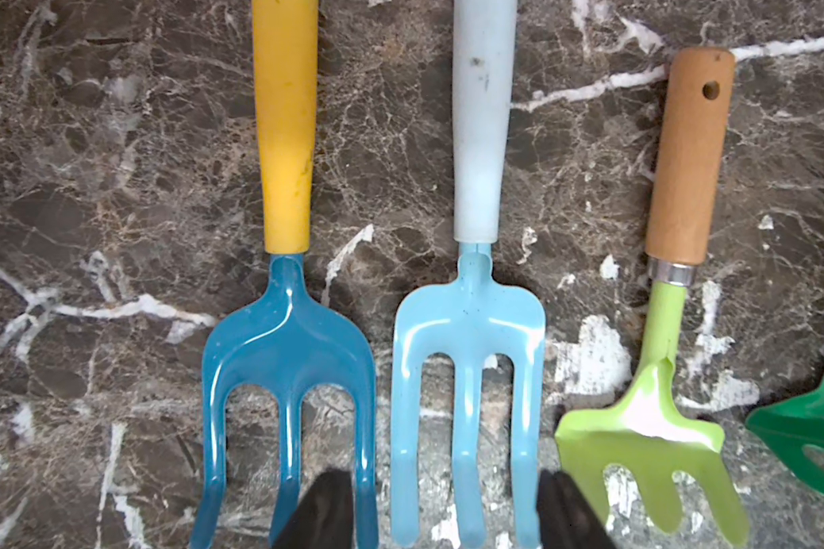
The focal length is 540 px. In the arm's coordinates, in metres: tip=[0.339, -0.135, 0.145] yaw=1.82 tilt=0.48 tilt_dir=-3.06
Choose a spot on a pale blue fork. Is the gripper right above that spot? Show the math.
Pale blue fork: at (469, 365)
Spot straight below the gripper: (418, 331)
Offset right in the picture ≈ 0.021 m
Offset up in the picture ≈ -0.015 m
Picture right, in the arm's axes = (cos(yaw), sin(yaw)) = (cos(1.82), sin(1.82)) = (-0.247, 0.969)
Picture up, in the arm's axes = (-sin(yaw), cos(yaw)) = (-0.969, -0.247)
Move = offset right × picture right + offset up × picture up = 0.021 × (-0.247, 0.969) + (-0.015) × (-0.969, -0.247) = (0.009, 0.024) m
Target = tip + move = (0.339, -0.135) + (0.009, 0.024) = (0.348, -0.111) m
Length of the move = √(0.009² + 0.024²) = 0.026 m
Lined up (within 0.02 m)? 0.026 ≥ 0.02, so no
